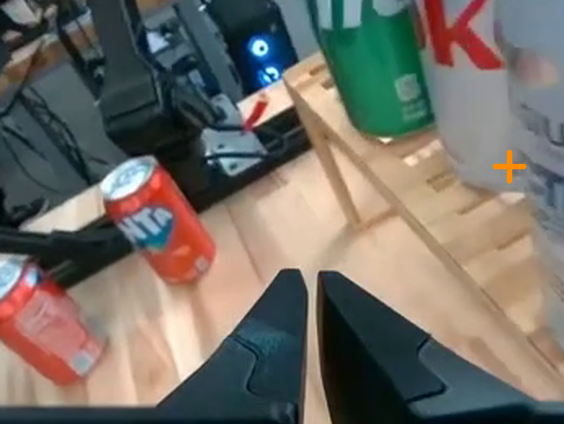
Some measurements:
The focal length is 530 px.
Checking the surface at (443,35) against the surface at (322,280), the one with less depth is the surface at (322,280).
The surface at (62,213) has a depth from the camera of 29 inches.
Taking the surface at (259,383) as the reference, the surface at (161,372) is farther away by 16 inches.
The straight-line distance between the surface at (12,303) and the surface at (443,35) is 15 inches.
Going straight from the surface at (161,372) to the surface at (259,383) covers 17 inches.
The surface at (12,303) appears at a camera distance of 17 inches.
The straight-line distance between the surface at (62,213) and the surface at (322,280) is 28 inches.
